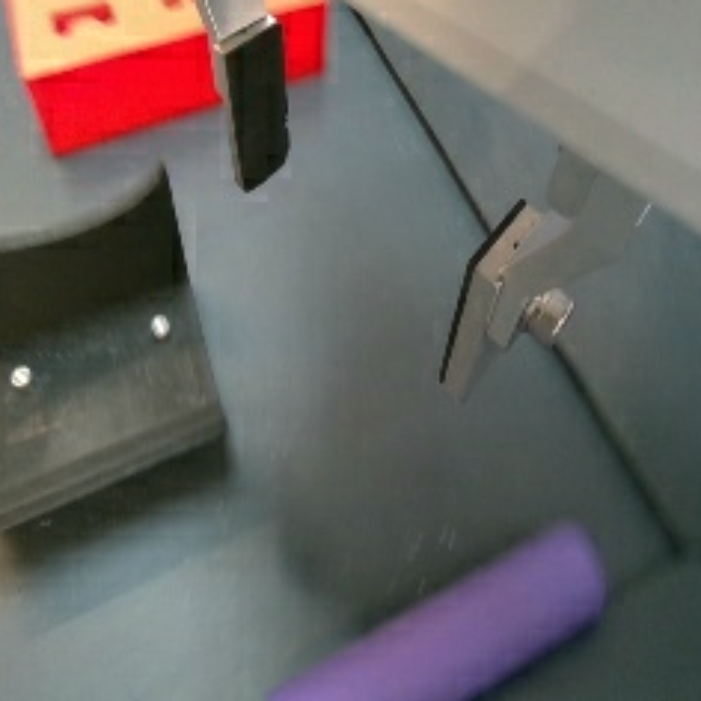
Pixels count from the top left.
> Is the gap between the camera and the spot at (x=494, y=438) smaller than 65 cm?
Yes
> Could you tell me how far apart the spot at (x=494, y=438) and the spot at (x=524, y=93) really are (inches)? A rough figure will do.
Estimated: 8 in.
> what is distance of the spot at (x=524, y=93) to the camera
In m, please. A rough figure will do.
0.07 m from the camera.
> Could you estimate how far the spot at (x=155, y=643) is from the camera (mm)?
Around 207 mm.
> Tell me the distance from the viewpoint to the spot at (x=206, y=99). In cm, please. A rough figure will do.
The spot at (x=206, y=99) sits about 37 cm away.
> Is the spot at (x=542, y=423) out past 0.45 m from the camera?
No
